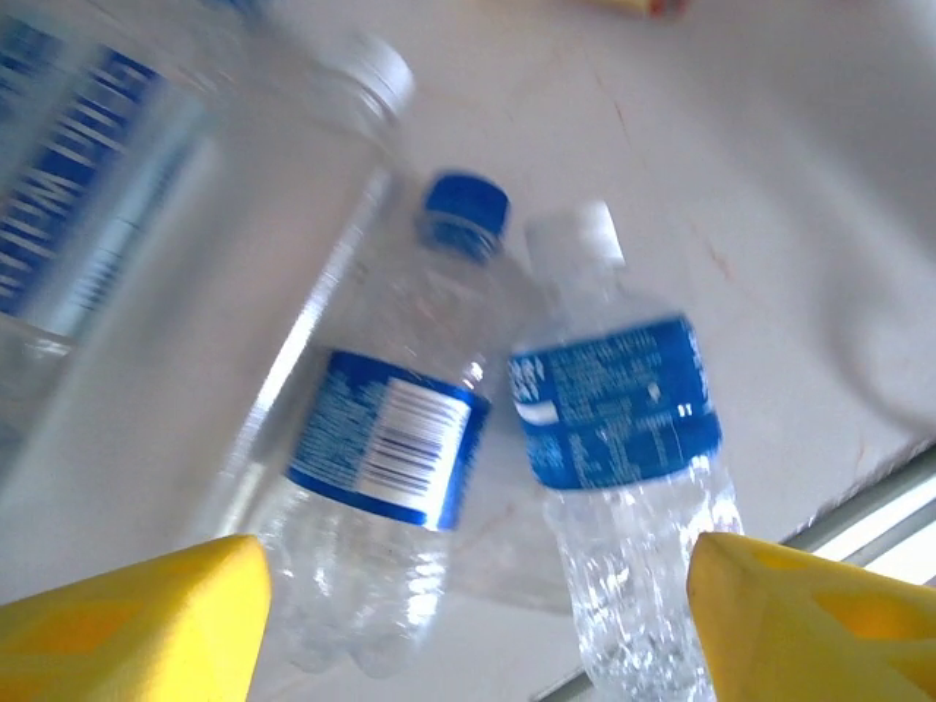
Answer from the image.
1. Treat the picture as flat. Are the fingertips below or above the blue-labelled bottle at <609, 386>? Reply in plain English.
The fingertips appear below the blue-labelled bottle at <609, 386> in the picture.
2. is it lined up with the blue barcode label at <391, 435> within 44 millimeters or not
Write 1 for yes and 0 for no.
1
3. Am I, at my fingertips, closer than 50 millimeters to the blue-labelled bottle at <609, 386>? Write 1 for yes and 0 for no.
0
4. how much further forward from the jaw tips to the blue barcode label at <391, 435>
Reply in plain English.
About 66 millimeters along the axis.
